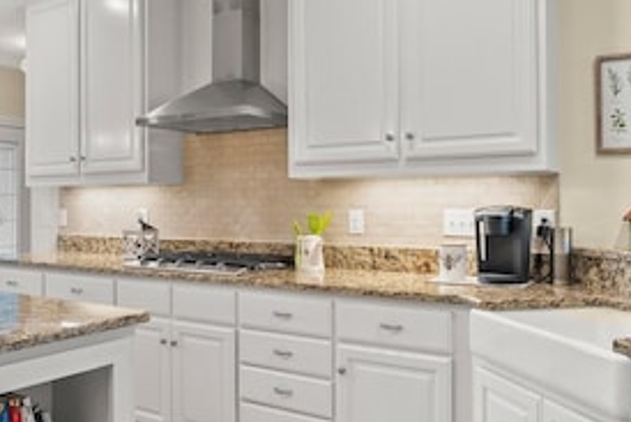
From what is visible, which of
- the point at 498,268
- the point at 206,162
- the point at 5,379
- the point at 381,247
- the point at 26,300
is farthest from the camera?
the point at 206,162

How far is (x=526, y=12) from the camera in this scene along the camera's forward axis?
2.59 metres

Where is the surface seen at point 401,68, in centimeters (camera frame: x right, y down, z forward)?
(36, -61, 284)

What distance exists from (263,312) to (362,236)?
772 mm

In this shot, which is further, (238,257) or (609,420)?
(238,257)

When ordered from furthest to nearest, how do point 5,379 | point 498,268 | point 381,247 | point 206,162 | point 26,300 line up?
1. point 206,162
2. point 381,247
3. point 498,268
4. point 26,300
5. point 5,379

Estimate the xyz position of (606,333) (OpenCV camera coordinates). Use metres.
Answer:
(0.87, 0.37, 2.05)

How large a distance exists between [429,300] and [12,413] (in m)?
1.44

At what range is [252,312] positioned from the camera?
283 centimetres

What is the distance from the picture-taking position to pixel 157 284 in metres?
3.10

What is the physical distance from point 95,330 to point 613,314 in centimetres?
164

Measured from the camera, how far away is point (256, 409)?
9.30 ft

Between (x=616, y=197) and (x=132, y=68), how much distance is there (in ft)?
8.43

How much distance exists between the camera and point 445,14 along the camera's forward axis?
108 inches

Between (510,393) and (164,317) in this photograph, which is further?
(164,317)

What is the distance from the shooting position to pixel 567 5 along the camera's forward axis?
277 cm

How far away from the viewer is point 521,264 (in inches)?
104

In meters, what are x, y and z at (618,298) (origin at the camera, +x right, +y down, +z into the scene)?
(1.02, 0.30, 2.33)

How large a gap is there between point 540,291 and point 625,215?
50 centimetres

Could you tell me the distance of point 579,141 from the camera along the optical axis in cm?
275

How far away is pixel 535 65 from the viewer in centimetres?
258

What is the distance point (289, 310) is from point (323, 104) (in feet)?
3.15

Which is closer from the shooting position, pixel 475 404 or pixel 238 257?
pixel 475 404
